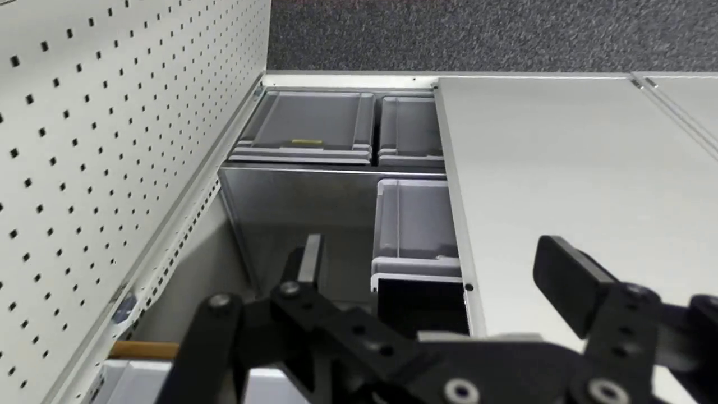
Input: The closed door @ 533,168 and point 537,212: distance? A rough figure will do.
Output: Best guess: 16 centimetres.
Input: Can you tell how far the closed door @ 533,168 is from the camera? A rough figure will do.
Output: 92 centimetres, roughly.
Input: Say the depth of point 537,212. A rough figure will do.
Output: It's roughly 80 centimetres from the lens.
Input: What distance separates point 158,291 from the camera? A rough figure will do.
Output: Around 78 centimetres.
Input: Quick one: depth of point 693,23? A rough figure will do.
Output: Point 693,23 sits about 119 centimetres away.
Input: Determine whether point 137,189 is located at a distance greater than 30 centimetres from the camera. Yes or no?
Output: Yes.
